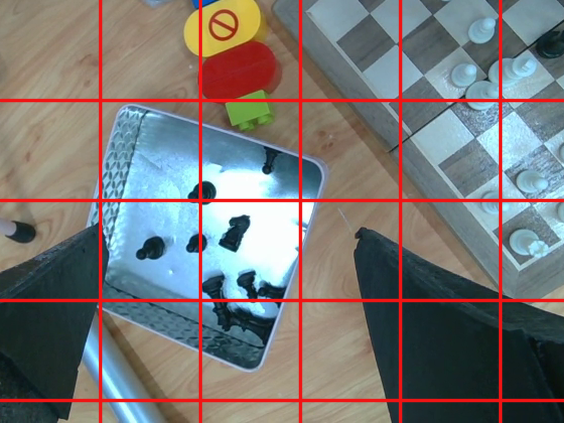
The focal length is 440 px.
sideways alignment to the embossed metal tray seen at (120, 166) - 10 centimetres to the left
